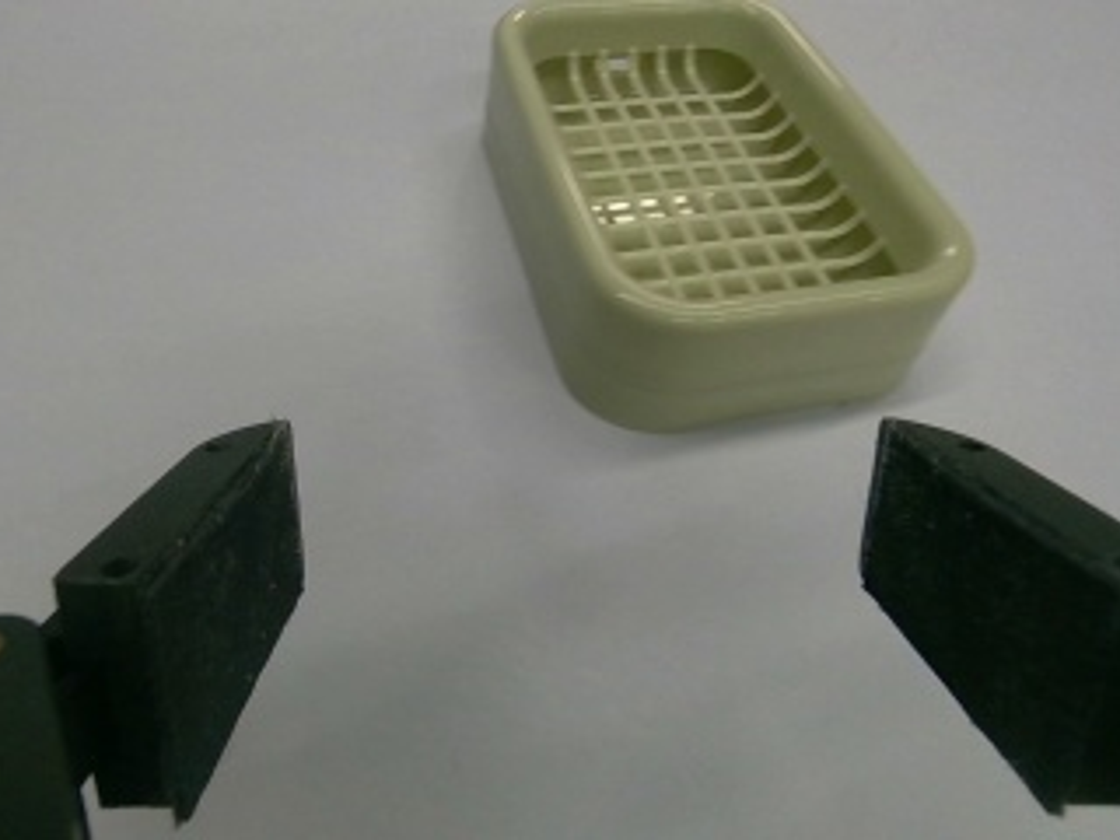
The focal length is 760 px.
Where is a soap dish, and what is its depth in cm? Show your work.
Position in the image: (743, 239)
Edge pixels: (514, 232), (911, 164)
Span in the image = sqrt((911 - 514)^2 + (232 - 164)^2) = 403 px
Real span: about 9.2 cm
Depth = focal length * real span / span in the image = 760 * 9.2 / 403 = 17.3 cm
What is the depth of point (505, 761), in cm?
12.4
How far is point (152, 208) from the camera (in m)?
0.20
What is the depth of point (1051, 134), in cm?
24.0
